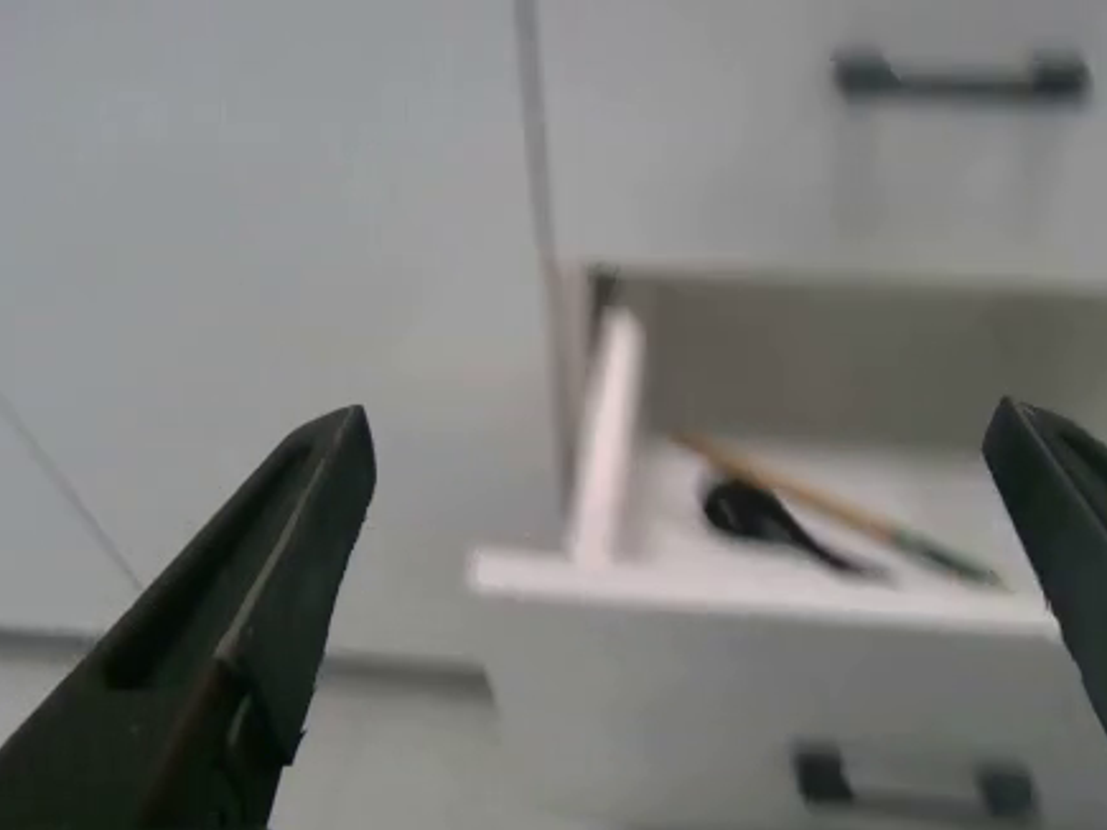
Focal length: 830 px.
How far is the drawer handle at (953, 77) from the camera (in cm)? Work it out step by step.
Physical span: about 13.0 cm
Opposite edges: (833, 76), (1090, 79)
Span in the image = sqrt((1090 - 833)^2 + (79 - 76)^2) = 257 px
Depth = focal length * physical span / span in the image = 830 * 13.0 / 257 = 42.0 cm
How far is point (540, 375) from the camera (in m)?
0.577
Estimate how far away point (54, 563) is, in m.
0.780
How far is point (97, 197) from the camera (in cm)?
43.8
